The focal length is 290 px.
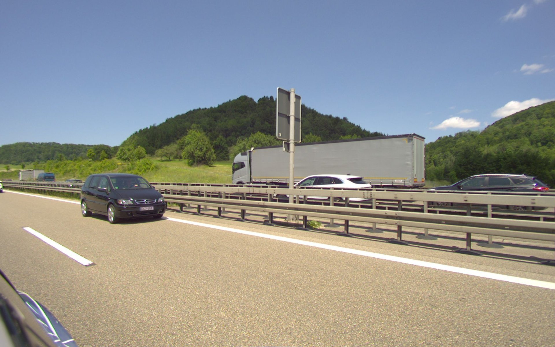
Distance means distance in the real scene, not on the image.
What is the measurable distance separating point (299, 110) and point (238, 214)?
4848mm

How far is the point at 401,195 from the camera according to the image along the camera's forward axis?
6.43 metres

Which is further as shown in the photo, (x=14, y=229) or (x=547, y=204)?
(x=14, y=229)

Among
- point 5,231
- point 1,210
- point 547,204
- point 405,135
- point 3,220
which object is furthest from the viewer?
point 405,135

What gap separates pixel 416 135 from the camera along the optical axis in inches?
659

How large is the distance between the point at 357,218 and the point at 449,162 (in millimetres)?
11776

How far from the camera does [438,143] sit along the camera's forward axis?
633 inches

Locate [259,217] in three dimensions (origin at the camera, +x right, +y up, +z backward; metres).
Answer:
(-0.54, -1.70, -11.13)

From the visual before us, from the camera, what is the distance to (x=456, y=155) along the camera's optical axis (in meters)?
17.6

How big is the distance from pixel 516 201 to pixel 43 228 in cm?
1189

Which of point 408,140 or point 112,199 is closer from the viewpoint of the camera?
point 112,199

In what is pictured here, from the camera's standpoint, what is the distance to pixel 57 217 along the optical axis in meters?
10.9

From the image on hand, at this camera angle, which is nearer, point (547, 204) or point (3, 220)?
point (547, 204)

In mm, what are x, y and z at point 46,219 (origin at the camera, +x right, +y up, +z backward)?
(-8388, -1673, -10676)

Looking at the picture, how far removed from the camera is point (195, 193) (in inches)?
547

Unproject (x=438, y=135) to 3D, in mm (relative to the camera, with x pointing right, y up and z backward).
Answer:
(9226, 2011, -16050)

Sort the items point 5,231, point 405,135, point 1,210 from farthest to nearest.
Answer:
1. point 405,135
2. point 1,210
3. point 5,231

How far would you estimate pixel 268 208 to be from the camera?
345 inches

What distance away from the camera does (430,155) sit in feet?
53.6

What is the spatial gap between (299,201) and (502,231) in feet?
18.6

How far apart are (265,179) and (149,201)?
603 inches

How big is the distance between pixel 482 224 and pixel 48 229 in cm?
1096

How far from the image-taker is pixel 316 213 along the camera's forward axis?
759 cm
